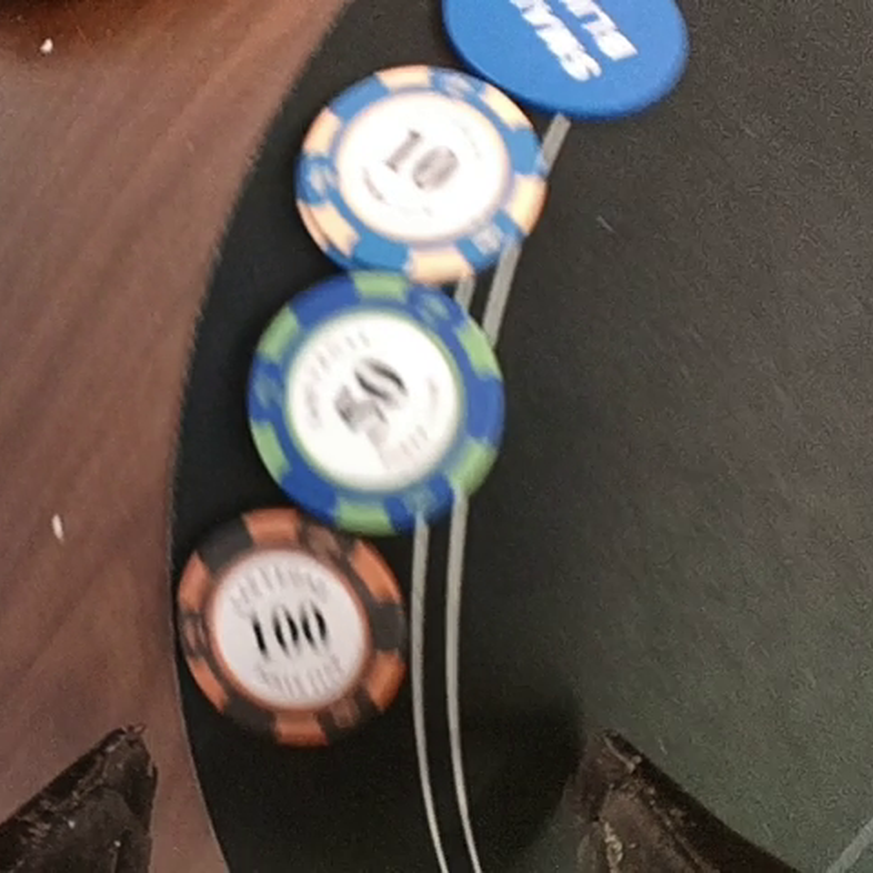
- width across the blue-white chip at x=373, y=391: 1.6 inches.
